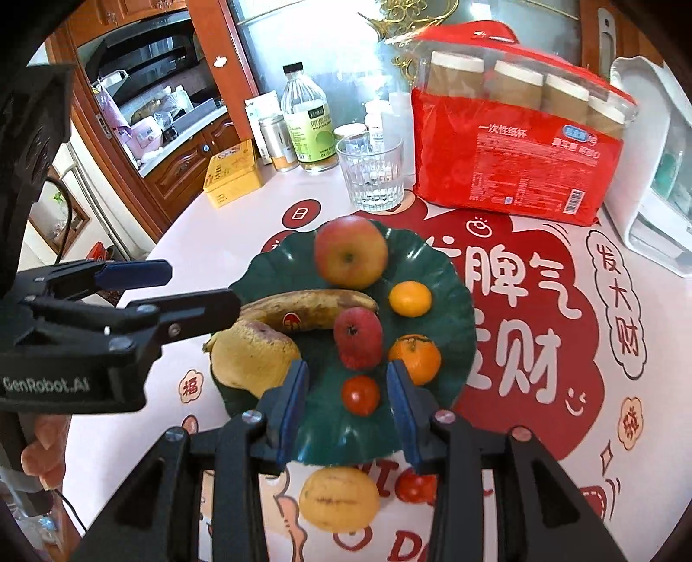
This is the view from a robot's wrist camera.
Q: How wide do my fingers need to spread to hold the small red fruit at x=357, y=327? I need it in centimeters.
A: 3.2 cm
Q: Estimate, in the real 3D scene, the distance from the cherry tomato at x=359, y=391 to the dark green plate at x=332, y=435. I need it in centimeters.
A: 4.2 cm
